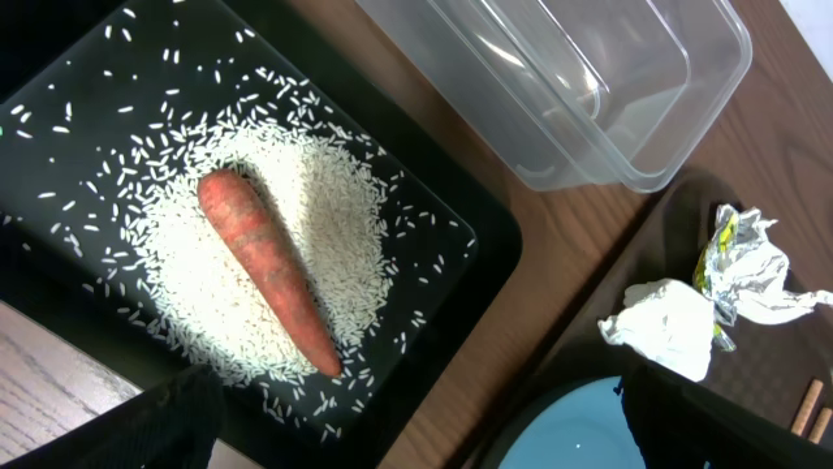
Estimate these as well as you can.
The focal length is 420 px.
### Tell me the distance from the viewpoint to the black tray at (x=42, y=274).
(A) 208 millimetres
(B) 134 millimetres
(A) 208 millimetres

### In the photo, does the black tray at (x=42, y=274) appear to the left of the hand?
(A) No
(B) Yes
(B) Yes

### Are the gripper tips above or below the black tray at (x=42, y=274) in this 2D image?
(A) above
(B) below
(B) below

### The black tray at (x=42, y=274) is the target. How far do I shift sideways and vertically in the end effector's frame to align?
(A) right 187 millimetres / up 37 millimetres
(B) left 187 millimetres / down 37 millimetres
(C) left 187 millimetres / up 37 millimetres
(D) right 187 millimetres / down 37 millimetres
(B) left 187 millimetres / down 37 millimetres

